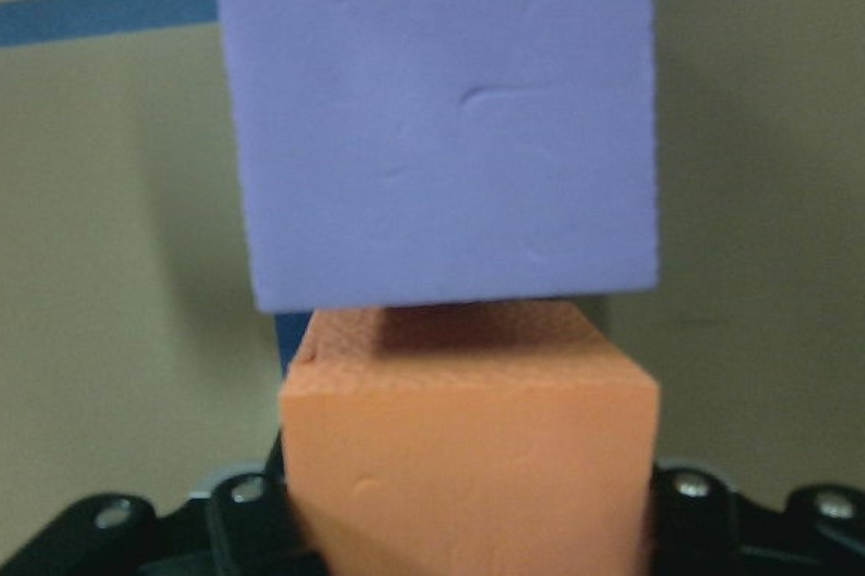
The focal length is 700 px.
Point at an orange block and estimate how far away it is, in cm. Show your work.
Pixel: (468, 442)
Opposite edges: (286, 457), (650, 457)
Size in pixels = 650 - 286 = 364 px
Actual size ≈ 5.5 cm
Distance = focal length × actual size / size in pixels = 700 × 5.5 / 364 = 10.6 cm
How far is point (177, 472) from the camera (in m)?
0.177
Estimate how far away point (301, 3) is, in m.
0.097
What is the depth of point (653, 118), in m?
0.098
